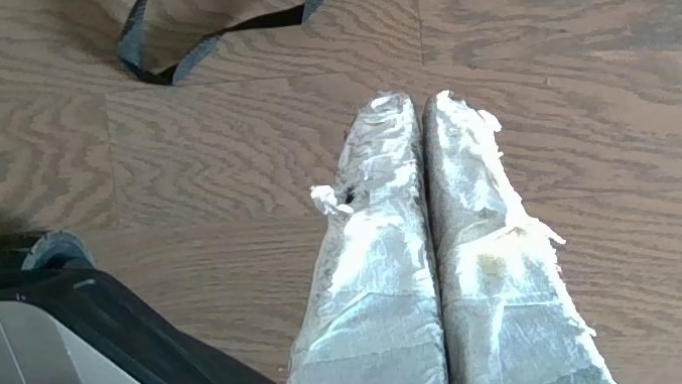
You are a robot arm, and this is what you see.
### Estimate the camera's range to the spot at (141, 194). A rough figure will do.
~0.62 meters.

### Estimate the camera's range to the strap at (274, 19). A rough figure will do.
~0.58 meters.

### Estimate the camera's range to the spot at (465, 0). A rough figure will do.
~0.57 meters.

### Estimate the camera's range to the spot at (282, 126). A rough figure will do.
~0.60 meters.

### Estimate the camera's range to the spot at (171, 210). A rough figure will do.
~0.62 meters.

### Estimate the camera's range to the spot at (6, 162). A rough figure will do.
~0.63 meters.

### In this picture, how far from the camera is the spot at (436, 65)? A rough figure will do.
~0.58 meters.

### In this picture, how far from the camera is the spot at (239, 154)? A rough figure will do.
~0.61 meters.

